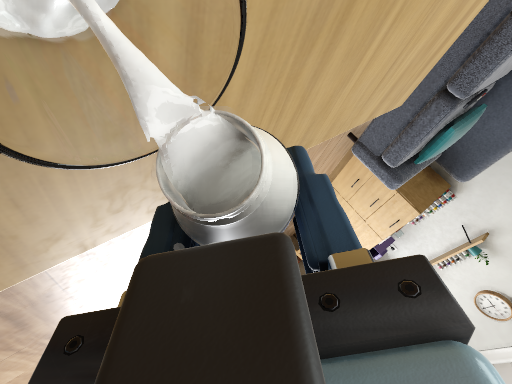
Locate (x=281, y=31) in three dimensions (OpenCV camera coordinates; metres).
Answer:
(0.021, -0.133, 0.243)

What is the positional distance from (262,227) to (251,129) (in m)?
0.033

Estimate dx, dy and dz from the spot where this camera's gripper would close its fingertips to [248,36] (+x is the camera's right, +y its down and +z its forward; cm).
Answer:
(0.0, -11.2, 6.7)

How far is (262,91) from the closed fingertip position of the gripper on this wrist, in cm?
16.4

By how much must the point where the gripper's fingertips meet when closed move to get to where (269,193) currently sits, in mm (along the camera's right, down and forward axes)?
(10, 7, -74)

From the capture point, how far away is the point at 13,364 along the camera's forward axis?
1.663 m

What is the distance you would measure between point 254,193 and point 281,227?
0.034m

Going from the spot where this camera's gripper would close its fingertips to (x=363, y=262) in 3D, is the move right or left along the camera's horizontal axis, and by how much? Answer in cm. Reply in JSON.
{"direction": "right", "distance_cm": 3.6}

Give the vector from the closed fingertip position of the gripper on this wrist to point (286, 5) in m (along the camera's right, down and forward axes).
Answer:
(0.029, -0.136, 0.067)

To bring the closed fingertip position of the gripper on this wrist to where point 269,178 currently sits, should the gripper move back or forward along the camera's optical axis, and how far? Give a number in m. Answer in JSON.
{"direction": "back", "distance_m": 0.082}

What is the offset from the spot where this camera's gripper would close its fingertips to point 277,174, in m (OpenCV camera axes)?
(0.012, 0.002, -0.071)

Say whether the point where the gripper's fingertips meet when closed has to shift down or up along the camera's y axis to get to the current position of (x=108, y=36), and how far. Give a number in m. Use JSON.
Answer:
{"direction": "up", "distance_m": 0.026}

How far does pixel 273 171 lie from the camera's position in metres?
0.085

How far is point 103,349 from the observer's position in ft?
0.221

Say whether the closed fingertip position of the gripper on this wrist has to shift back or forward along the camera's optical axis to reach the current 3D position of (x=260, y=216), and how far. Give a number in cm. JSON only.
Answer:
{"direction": "back", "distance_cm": 7.2}

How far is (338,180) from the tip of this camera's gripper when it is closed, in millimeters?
2808

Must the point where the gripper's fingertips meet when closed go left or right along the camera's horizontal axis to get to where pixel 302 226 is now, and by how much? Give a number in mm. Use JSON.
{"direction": "right", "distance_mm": 22}

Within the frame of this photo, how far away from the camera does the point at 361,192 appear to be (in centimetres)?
268.8

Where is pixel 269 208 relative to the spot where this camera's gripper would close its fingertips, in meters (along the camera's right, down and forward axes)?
(0.010, 0.012, -0.071)

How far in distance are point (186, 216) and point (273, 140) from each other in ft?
0.133
